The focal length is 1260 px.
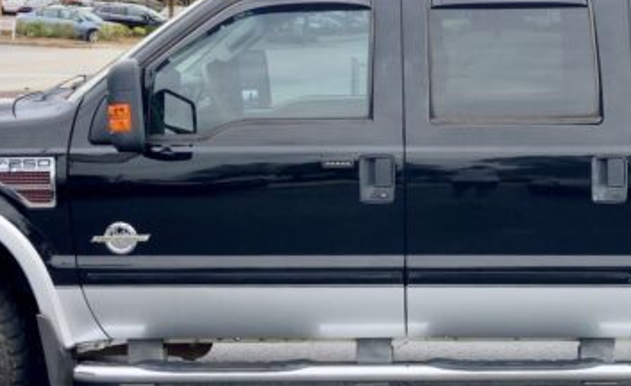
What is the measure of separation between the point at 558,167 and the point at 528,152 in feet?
0.43

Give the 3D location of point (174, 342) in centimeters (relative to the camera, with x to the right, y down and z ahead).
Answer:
(-57, 61, 529)

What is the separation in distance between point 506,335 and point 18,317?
1.99 m

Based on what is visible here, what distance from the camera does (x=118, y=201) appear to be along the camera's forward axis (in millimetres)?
5010

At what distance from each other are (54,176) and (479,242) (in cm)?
166

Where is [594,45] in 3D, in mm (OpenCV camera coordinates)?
(1104, -587, 4898)

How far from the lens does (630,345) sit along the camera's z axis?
695 centimetres

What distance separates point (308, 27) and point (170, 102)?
2.02 ft

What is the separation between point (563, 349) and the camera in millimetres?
6798

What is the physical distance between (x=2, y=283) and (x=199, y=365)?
0.91 meters

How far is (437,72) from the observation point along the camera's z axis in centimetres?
496

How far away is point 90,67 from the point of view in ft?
120

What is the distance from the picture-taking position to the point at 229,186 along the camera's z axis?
16.2 feet

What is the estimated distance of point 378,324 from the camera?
5010 millimetres

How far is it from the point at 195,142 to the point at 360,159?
0.64m

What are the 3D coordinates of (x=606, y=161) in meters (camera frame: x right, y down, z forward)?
(1.13, -0.12, 4.79)

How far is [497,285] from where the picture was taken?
489cm

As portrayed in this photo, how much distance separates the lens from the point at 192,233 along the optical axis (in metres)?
4.99
